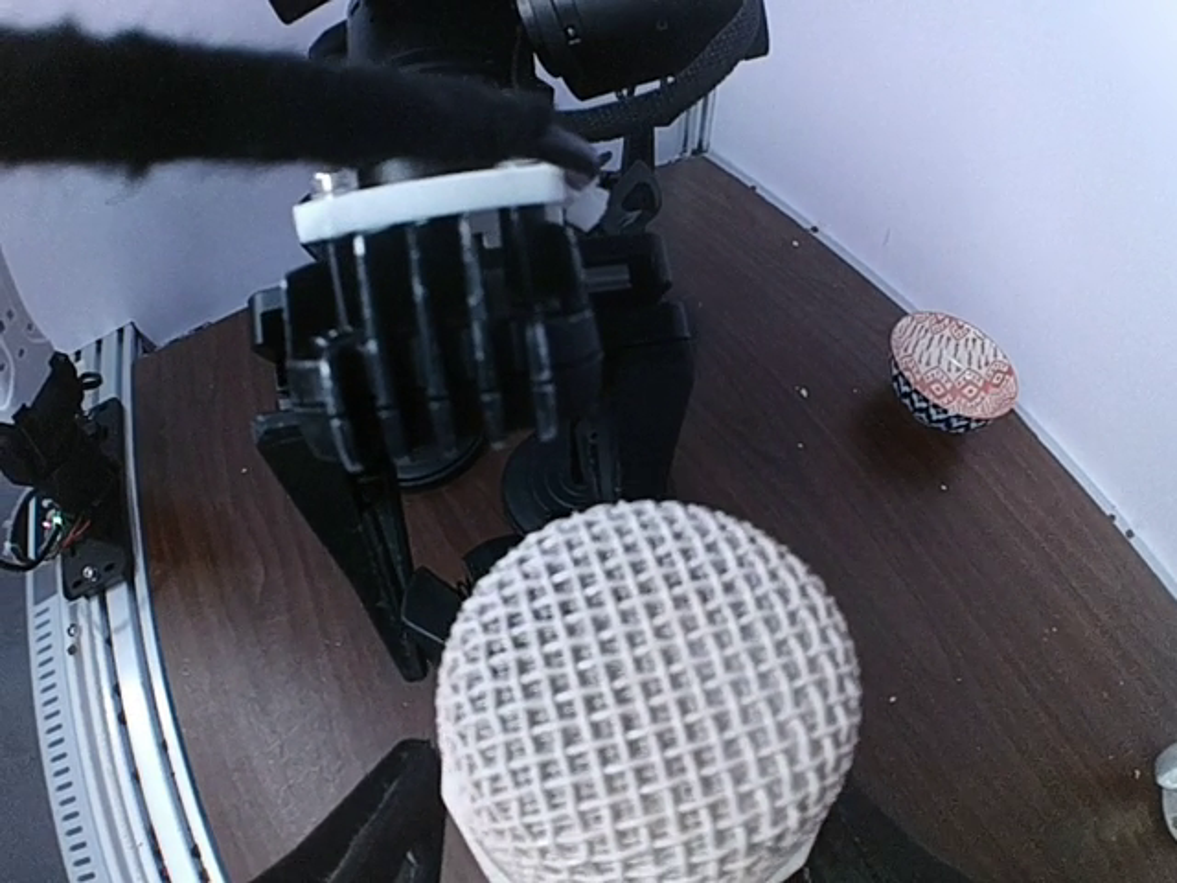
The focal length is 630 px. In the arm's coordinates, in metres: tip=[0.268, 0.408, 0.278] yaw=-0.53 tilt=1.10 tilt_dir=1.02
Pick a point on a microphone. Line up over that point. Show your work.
Microphone: at (651, 688)
Spot straight below the gripper: (607, 771)
Error right in the image ≈ 0.005 m
Error up in the image ≈ 0.005 m
Image right, in the arm's axes = (cos(yaw), sin(yaw)) = (cos(-0.53), sin(-0.53)) = (0.863, -0.506)
Image up, in the arm's axes = (-sin(yaw), cos(yaw)) = (0.506, 0.863)
Move = error right × image right + error up × image up = 0.005 × (0.863, -0.506) + 0.005 × (0.506, 0.863) = (0.007, 0.002) m
Goal = tip + move = (0.268, 0.408) + (0.007, 0.002) = (0.275, 0.410) m
Length of the move = √(0.007² + 0.002²) = 0.007 m
Already lined up (within 0.02 m)? 0.007 < 0.02, so yes
